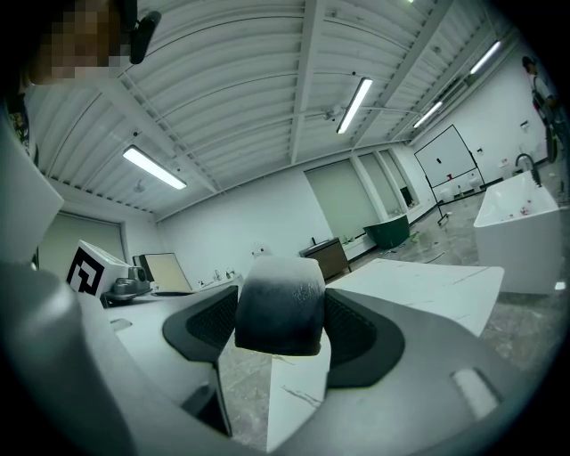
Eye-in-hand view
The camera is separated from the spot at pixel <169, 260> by 2.57 m.
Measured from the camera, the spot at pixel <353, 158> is 3.46 m away.
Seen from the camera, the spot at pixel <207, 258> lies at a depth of 2.82 m.
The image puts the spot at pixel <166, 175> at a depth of 1.51 m.
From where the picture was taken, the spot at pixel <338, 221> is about 3.28 m away.
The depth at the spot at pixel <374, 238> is 2.79 m.
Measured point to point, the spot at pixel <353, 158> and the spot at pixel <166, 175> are 4.38 m apart.
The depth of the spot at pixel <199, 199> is 2.84 m.
